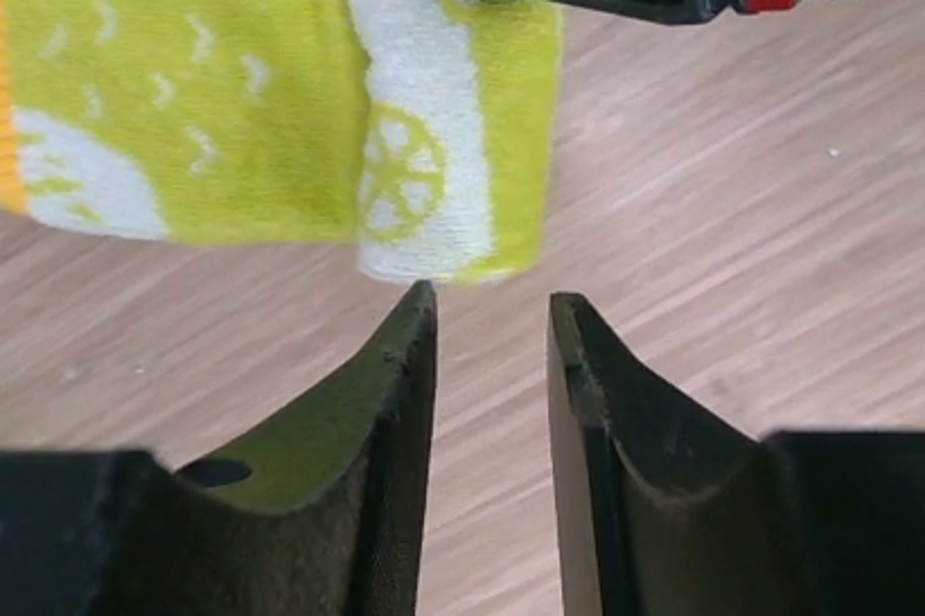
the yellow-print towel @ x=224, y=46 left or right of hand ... Left.
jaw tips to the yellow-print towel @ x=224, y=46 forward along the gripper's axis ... 8.7 cm.
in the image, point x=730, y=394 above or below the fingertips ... Below.
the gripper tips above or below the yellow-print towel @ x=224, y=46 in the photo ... Below.
